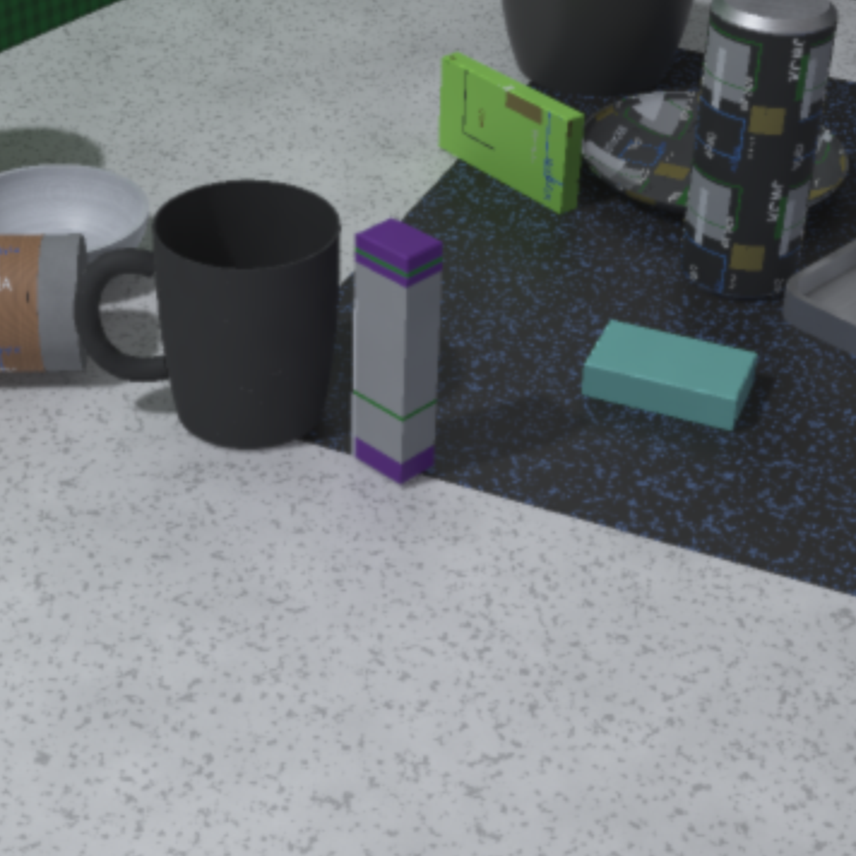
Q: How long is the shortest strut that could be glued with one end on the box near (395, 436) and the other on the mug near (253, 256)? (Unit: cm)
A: 1.8
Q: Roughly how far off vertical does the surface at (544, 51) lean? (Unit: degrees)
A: 14
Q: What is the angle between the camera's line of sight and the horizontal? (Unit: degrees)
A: 35
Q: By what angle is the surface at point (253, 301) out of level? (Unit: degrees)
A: 89
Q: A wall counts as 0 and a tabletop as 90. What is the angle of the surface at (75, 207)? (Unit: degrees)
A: 35
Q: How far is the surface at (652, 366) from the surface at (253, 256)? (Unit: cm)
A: 16.7
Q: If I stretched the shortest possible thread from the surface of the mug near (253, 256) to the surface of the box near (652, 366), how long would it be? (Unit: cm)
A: 10.2
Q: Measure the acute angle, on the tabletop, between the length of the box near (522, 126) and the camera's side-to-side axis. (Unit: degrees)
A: 50
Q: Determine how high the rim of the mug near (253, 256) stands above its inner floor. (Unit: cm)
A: 8.2
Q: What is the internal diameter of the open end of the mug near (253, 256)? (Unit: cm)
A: 6.9
